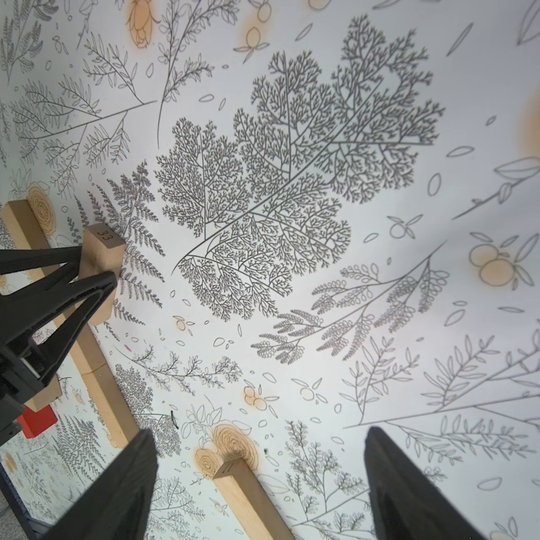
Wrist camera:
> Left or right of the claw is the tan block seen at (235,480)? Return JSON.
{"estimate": "left"}
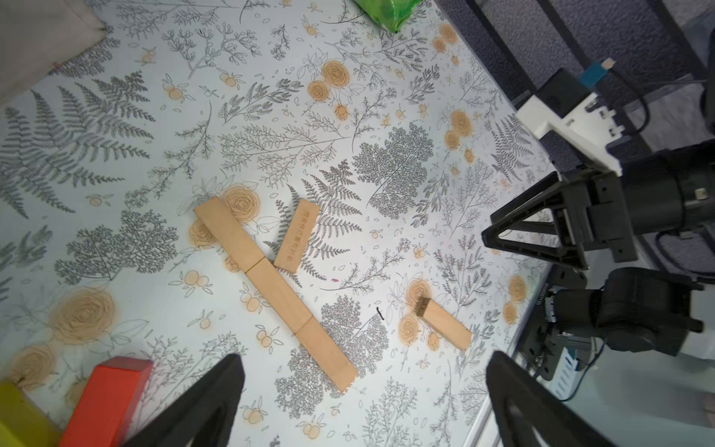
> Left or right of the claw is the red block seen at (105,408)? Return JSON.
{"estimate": "left"}
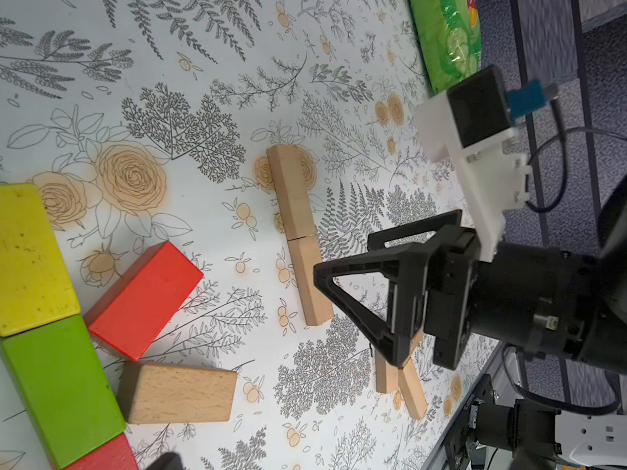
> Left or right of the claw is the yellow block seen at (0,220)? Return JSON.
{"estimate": "left"}
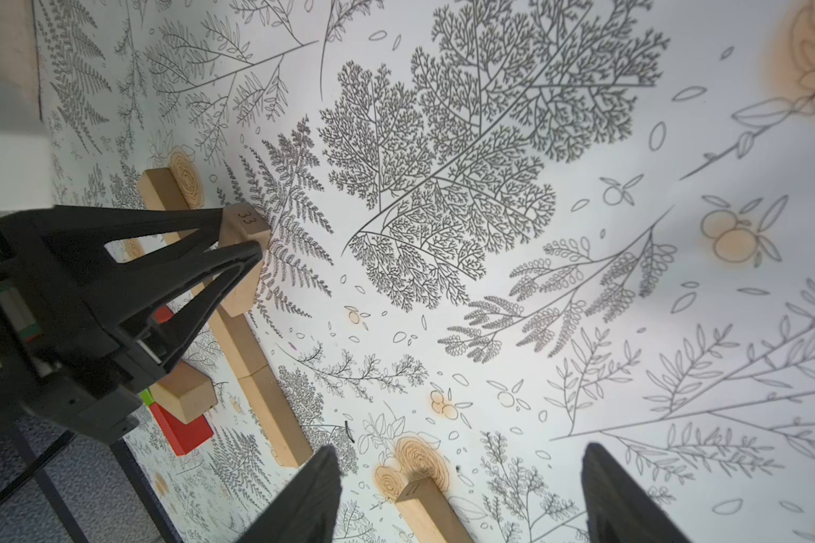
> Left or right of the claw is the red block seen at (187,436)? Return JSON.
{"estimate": "left"}
